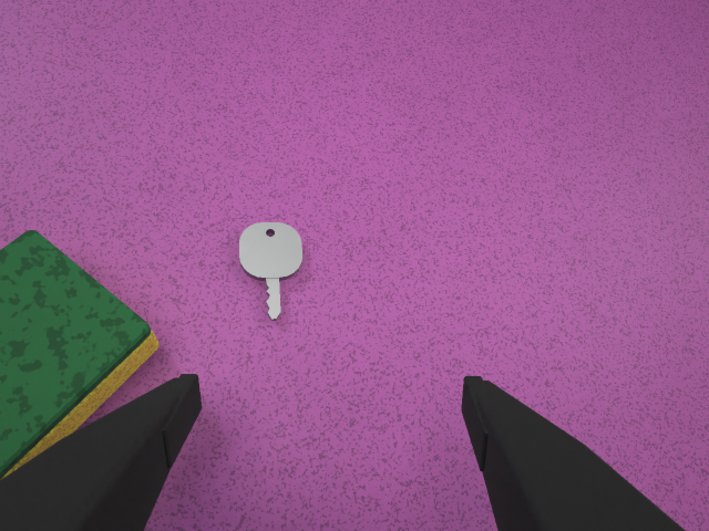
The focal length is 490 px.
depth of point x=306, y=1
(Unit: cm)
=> 29.9 centimetres.
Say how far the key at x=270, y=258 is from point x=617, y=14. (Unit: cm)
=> 32.3 centimetres.
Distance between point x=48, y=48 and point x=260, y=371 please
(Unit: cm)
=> 19.9 centimetres.
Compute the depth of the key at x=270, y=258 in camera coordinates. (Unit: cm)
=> 21.7 centimetres.
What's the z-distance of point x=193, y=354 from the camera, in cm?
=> 19.7 centimetres.
